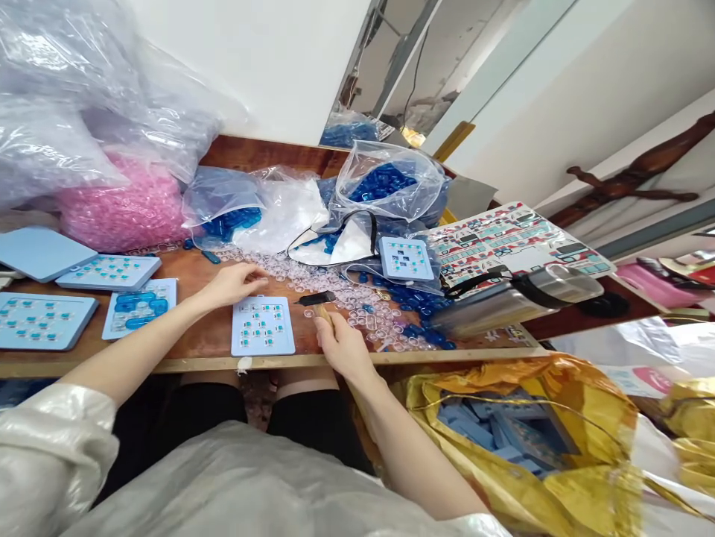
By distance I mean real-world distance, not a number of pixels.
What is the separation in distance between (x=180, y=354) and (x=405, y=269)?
0.467 metres

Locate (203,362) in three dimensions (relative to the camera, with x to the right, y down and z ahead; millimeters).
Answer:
(-216, 182, 298)

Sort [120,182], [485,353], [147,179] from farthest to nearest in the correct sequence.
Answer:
[485,353]
[147,179]
[120,182]

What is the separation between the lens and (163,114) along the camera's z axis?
36.0 cm

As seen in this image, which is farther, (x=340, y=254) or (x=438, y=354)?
(x=340, y=254)

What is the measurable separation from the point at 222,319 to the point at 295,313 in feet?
0.440

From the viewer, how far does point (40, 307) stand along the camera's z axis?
22.3 cm

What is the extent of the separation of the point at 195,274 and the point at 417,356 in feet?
1.499

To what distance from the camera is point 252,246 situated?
474 millimetres

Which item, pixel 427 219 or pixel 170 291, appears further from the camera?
pixel 427 219

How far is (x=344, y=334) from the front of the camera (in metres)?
0.341

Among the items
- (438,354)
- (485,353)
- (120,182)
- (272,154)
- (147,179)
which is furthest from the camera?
(272,154)

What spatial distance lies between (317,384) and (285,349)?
16.5 centimetres

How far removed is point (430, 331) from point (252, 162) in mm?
733

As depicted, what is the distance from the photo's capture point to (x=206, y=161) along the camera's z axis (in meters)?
0.569

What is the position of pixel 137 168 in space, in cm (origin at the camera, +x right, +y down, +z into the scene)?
(-40.0, -25.2, 33.3)

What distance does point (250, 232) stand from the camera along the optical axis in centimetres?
48.3

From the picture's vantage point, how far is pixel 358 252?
564mm

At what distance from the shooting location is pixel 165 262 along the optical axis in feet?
1.286

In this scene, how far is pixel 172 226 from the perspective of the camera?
379 millimetres

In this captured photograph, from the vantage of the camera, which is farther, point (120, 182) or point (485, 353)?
point (485, 353)

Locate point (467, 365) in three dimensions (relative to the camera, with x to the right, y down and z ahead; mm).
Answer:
(212, 265, 597)

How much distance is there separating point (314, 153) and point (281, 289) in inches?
22.16
